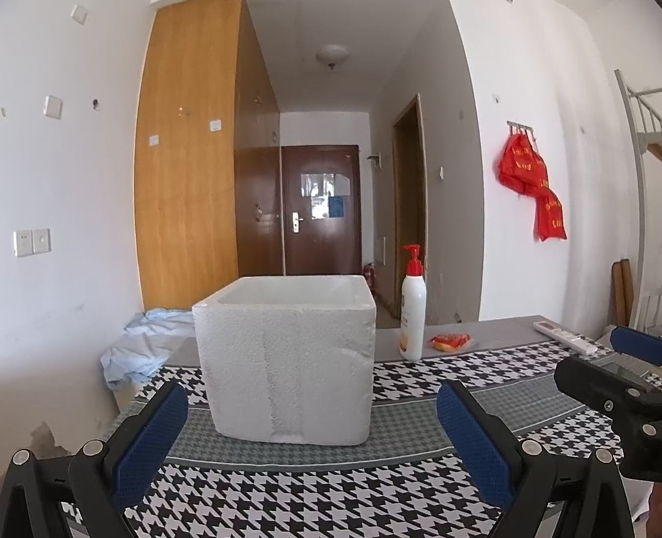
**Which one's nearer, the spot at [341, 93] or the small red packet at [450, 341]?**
The small red packet at [450, 341] is closer.

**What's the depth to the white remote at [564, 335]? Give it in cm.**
Close to 50.3 centimetres.

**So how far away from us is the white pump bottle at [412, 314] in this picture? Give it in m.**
Looks like 0.486 metres.

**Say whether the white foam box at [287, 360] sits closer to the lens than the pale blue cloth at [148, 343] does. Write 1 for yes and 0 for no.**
1

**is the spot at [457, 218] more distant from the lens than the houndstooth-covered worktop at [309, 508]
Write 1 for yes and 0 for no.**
1

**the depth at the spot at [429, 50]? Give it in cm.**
I'd say 167.9 centimetres.

